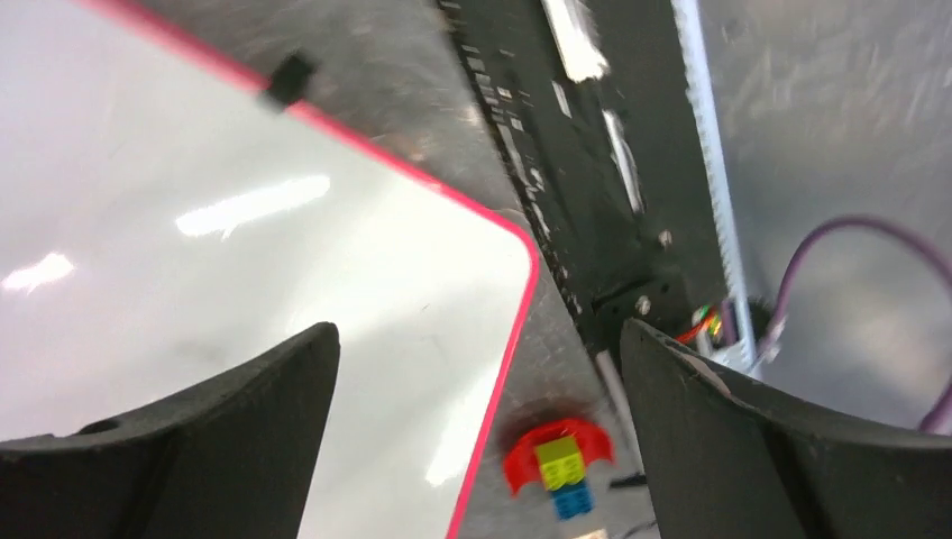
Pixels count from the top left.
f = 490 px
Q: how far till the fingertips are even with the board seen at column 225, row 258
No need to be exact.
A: 61 millimeters.
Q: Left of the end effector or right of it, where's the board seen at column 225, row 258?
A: Left.
